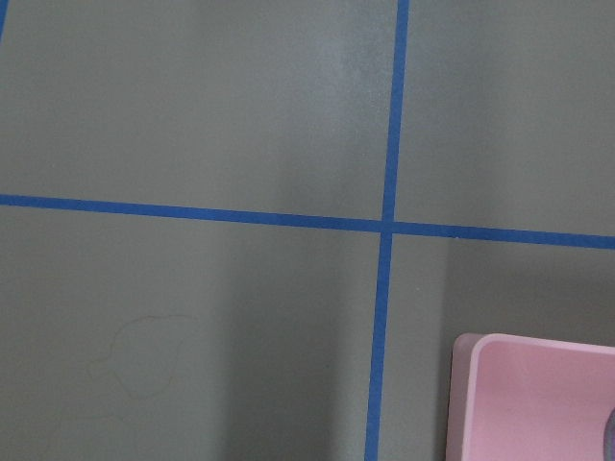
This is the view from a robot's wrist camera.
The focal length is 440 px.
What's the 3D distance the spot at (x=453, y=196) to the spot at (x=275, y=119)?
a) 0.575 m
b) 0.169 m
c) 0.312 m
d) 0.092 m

b) 0.169 m

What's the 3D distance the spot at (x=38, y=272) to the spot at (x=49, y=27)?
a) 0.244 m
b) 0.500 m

a) 0.244 m

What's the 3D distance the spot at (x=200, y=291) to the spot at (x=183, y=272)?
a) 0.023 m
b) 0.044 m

a) 0.023 m

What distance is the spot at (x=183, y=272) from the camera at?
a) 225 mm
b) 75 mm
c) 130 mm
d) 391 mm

d) 391 mm

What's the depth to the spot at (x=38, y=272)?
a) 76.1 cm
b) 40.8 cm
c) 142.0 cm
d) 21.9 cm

b) 40.8 cm

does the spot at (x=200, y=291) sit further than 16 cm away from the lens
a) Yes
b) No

a) Yes

